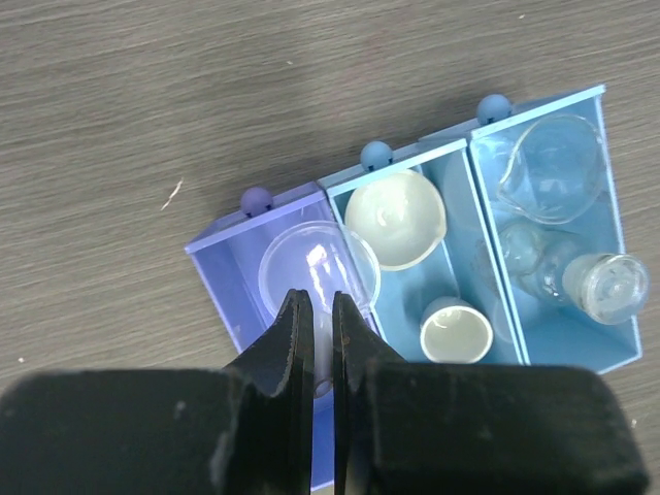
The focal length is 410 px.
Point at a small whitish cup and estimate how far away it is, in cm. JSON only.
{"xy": [455, 333], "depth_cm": 26.6}
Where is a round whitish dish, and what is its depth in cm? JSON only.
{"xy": [394, 219], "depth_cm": 26.0}
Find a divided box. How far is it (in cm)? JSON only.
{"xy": [223, 279], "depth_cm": 23.2}
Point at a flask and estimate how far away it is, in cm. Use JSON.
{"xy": [603, 289], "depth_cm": 20.8}
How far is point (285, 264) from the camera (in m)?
0.22
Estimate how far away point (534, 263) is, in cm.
24.7
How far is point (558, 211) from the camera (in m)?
0.22
